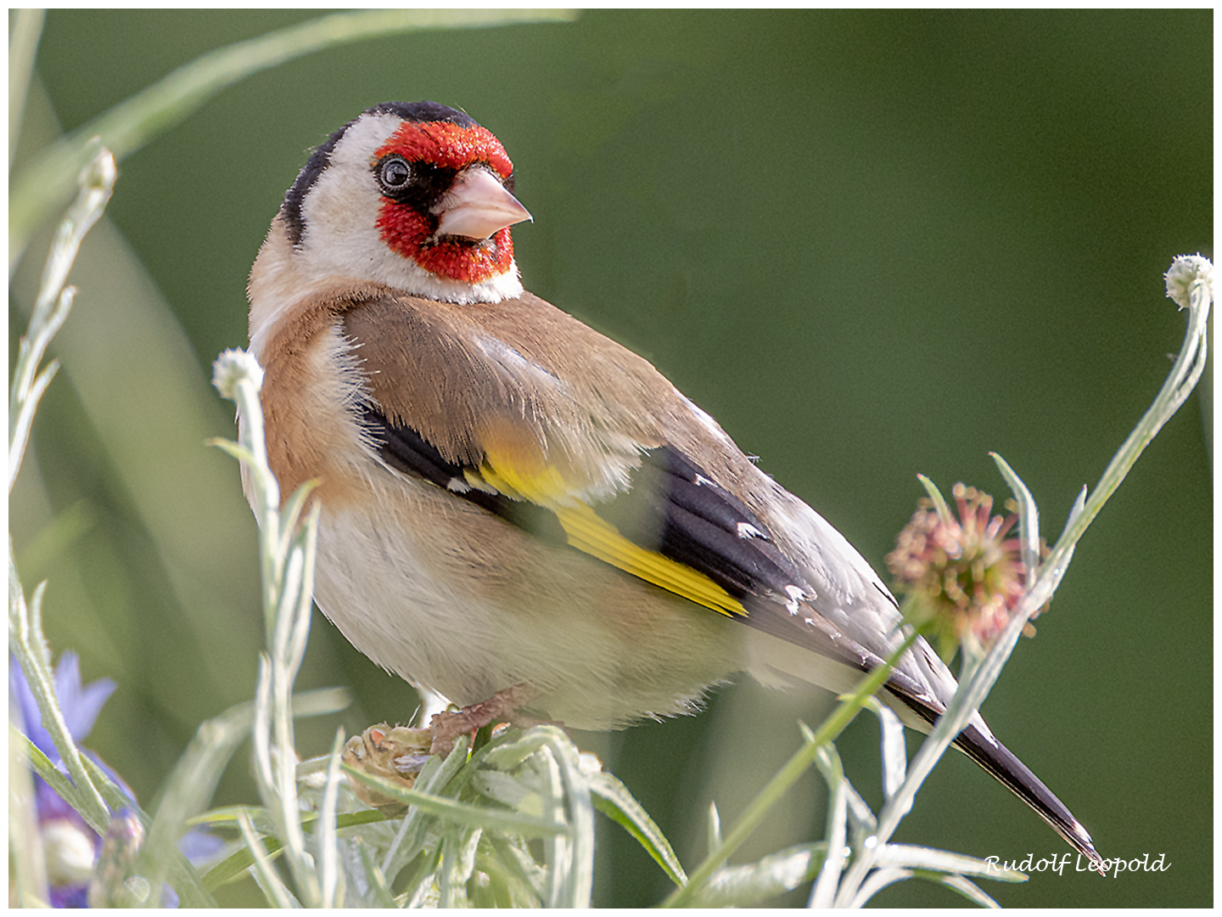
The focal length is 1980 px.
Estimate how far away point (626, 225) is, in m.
0.283
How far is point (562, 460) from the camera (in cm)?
21.1
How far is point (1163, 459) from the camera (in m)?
0.298
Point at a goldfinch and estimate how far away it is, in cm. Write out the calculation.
Position in the image: (535, 469)
Edge pixels: (272, 236), (1097, 860)
Size in the image = √((1097 - 272)² + (860 - 236)²) = 1034 px
Actual size ≈ 11.0 cm
Distance = focal length · actual size / size in the image = 1980 · 11.0 / 1034 = 21.1 cm
